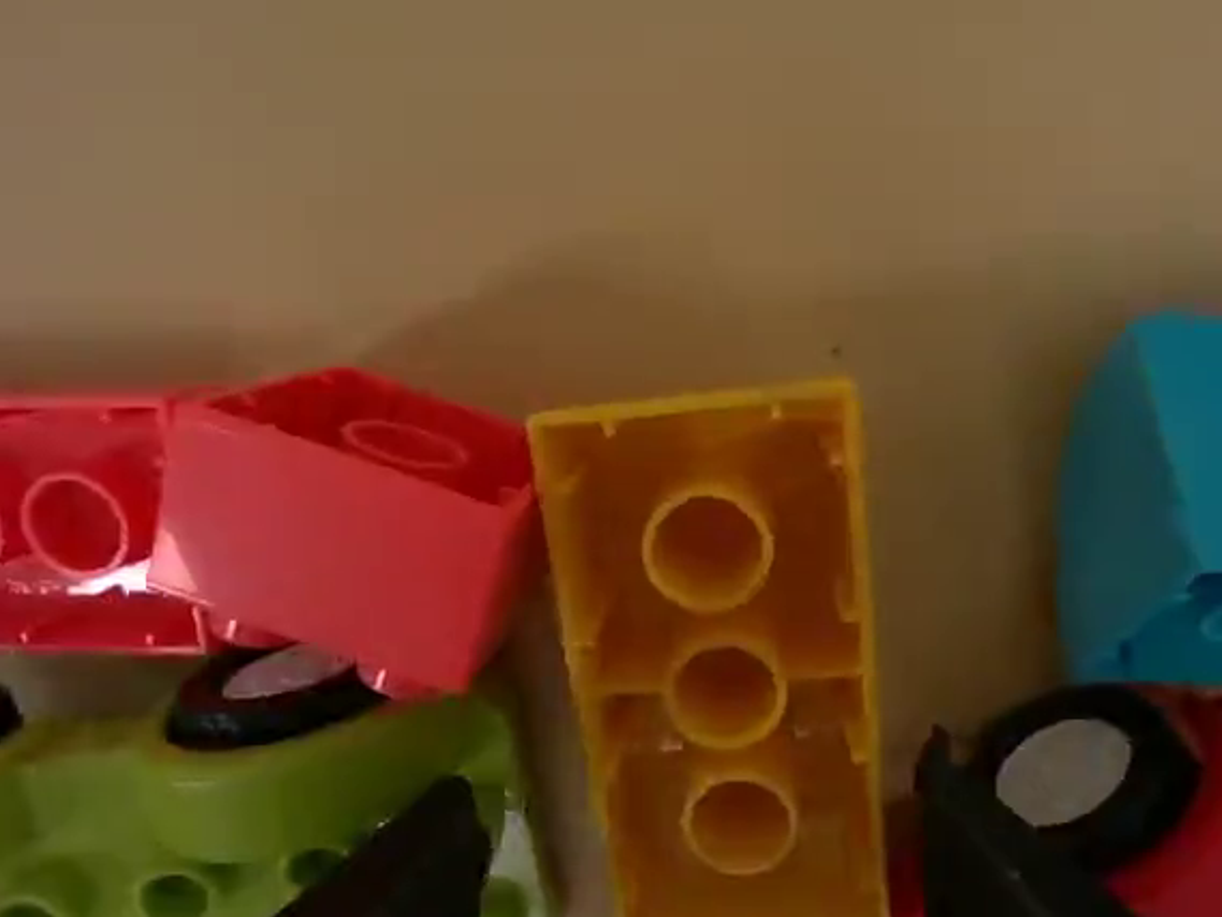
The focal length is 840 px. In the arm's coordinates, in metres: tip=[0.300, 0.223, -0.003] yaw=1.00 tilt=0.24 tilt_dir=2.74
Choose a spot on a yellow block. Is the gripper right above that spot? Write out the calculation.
Yellow block: at (733, 675)
Going straight down, the gripper lands at: (701, 817)
Offset right in the picture ≈ 0.004 m
Offset up in the picture ≈ 0.017 m
Picture right, in the arm's axes = (cos(yaw), sin(yaw)) = (cos(1.00), sin(1.00)) = (0.540, 0.841)
Picture up, in the arm's axes = (-sin(yaw), cos(yaw)) = (-0.841, 0.540)
Move = offset right × picture right + offset up × picture up = 0.004 × (0.540, 0.841) + 0.017 × (-0.841, 0.540) = (-0.012, 0.013) m
New position = tip + move = (0.300, 0.223) + (-0.012, 0.013) = (0.288, 0.236) m
Length of the move = √((-0.012)² + 0.013²) = 0.018 m
Lined up (within 0.02 m)? 0.018 < 0.02, so yes
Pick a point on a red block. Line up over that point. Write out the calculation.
Red block: at (348, 527)
Going straight down, the gripper lands at: (701, 817)
Offset right in the picture ≈ -0.032 m
Offset up in the picture ≈ 0.037 m
Picture right, in the arm's axes = (cos(yaw), sin(yaw)) = (cos(1.00), sin(1.00)) = (0.540, 0.841)
Picture up, in the arm's axes = (-sin(yaw), cos(yaw)) = (-0.841, 0.540)
Move = offset right × picture right + offset up × picture up = -0.032 × (0.540, 0.841) + 0.037 × (-0.841, 0.540) = (-0.048, -0.007) m
New position = tip + move = (0.300, 0.223) + (-0.048, -0.007) = (0.252, 0.216) m
Length of the move = √((-0.048)² + (-0.007)²) = 0.049 m
Lined up before moving (within 0.02 m)? 0.049 ≥ 0.02, so no
